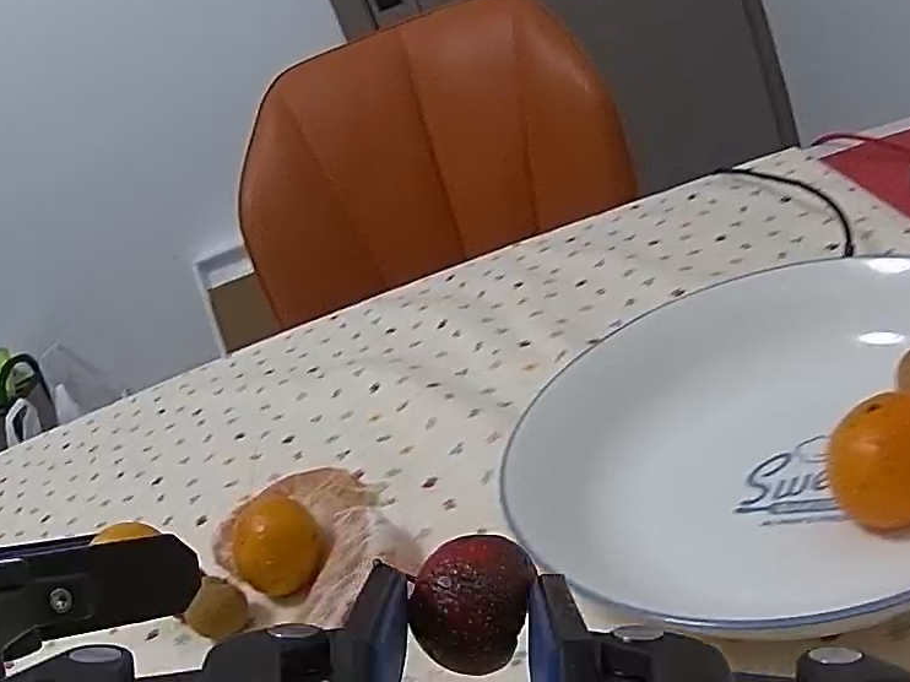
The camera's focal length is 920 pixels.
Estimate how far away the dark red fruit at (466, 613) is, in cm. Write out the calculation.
Physical size ~ 2.2 cm
Edges: (454, 672), (483, 533)
Size in pixels = sqrt((483 - 454)**2 + (672 - 533)**2) = 142 px
Distance from the camera = focal length * physical size / size in pixels = 920 * 2.2 / 142 = 14.3 cm
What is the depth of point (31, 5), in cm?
173.4
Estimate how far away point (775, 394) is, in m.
0.344
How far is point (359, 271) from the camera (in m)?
1.115
